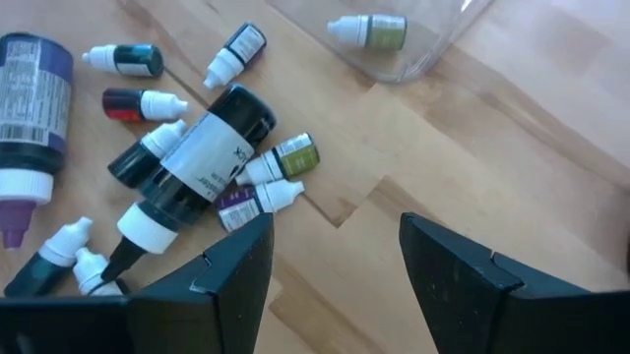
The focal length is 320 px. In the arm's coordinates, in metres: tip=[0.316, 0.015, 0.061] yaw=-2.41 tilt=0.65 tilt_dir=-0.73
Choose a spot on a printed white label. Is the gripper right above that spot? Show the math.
Printed white label: pixel (239, 214)
Spot straight below the gripper: (343, 247)
Gap right in the image ~ -0.053 m
Gap up in the image ~ 0.016 m
Image right, in the arm's axes = (cos(yaw), sin(yaw)) = (cos(-2.41), sin(-2.41)) = (-0.744, -0.668)
Image up, in the arm's axes = (-sin(yaw), cos(yaw)) = (0.668, -0.744)
Move = gap right * image right + gap up * image up = -0.053 * (-0.744, -0.668) + 0.016 * (0.668, -0.744) = (0.050, 0.024) m
New position = tip + move = (0.316, 0.015) + (0.050, 0.024) = (0.366, 0.039) m
Length of the move = sqrt(0.050**2 + 0.024**2) = 0.055 m
Lined up (within 0.02 m)? 0.055 >= 0.02, so no
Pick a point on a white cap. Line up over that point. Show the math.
White cap: pixel (226, 67)
Spot straight below the gripper: (343, 247)
Gap right in the image ~ -0.069 m
Gap up in the image ~ 0.107 m
Image right, in the arm's axes = (cos(yaw), sin(yaw)) = (cos(-2.41), sin(-2.41)) = (-0.744, -0.668)
Image up, in the arm's axes = (-sin(yaw), cos(yaw)) = (0.668, -0.744)
Move = gap right * image right + gap up * image up = -0.069 * (-0.744, -0.668) + 0.107 * (0.668, -0.744) = (0.123, -0.034) m
New position = tip + move = (0.316, 0.015) + (0.123, -0.034) = (0.439, -0.019) m
Length of the move = sqrt(0.123**2 + (-0.034)**2) = 0.128 m
Lined up before moving (within 0.02 m)? 0.128 >= 0.02, so no
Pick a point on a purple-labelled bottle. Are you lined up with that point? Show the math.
Purple-labelled bottle: pixel (35, 60)
Spot straight below the gripper: (343, 247)
Gap right in the image ~ -0.172 m
Gap up in the image ~ 0.101 m
Image right, in the arm's axes = (cos(yaw), sin(yaw)) = (cos(-2.41), sin(-2.41)) = (-0.744, -0.668)
Image up, in the arm's axes = (-sin(yaw), cos(yaw)) = (0.668, -0.744)
Move = gap right * image right + gap up * image up = -0.172 * (-0.744, -0.668) + 0.101 * (0.668, -0.744) = (0.195, 0.040) m
New position = tip + move = (0.316, 0.015) + (0.195, 0.040) = (0.511, 0.055) m
Length of the move = sqrt(0.195**2 + 0.040**2) = 0.199 m
Lined up (within 0.02 m)? 0.199 >= 0.02, so no
